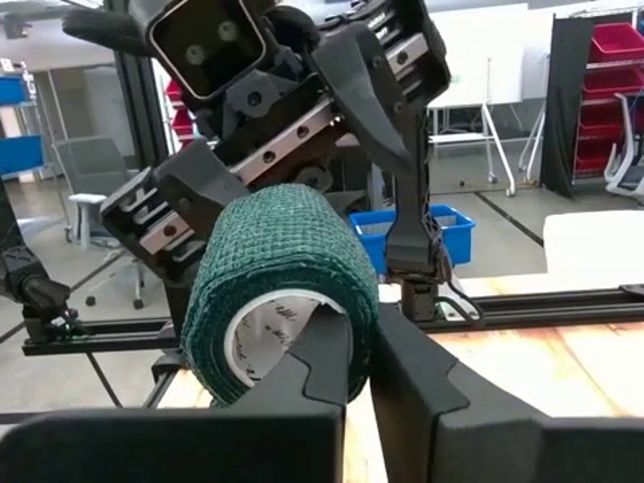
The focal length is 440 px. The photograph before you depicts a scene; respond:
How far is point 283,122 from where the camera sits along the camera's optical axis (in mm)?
205

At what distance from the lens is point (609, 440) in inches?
1.39

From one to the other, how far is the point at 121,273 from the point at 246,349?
3.51m

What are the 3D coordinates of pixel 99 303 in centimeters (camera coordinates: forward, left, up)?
(279.9, 145.0, -40.7)

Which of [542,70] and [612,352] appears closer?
[612,352]

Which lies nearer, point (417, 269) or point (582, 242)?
point (417, 269)

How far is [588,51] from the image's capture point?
351.7 centimetres

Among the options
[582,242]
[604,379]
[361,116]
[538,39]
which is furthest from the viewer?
[538,39]

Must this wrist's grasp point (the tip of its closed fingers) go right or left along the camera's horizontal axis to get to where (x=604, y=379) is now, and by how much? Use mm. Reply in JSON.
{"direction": "right", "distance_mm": 323}

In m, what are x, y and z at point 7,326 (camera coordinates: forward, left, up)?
(2.643, 1.953, -0.528)

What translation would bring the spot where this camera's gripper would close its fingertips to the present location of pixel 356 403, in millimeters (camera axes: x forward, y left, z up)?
(401, -30, -172)

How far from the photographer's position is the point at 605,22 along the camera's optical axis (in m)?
3.64

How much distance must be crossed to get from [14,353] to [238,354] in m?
2.88

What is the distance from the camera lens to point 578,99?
3.66m

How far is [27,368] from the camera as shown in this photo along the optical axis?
2195 millimetres

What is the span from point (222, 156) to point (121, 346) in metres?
0.59

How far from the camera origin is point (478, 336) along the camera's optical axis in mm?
616

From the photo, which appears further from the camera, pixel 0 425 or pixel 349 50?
pixel 0 425

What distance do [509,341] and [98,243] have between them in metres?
2.71

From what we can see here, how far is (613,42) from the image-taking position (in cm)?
363.0

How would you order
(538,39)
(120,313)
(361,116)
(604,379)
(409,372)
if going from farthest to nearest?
(538,39) > (120,313) > (604,379) > (361,116) > (409,372)

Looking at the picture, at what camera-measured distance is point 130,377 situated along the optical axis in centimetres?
201.0

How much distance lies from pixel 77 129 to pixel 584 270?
12.863 ft

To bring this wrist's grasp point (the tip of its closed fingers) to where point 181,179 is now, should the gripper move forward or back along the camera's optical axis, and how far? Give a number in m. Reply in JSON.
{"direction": "forward", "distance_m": 0.080}

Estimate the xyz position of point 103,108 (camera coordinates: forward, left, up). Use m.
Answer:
(3.744, 1.903, 1.165)

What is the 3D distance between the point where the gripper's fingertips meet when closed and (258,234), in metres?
0.03

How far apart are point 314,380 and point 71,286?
3.59 m
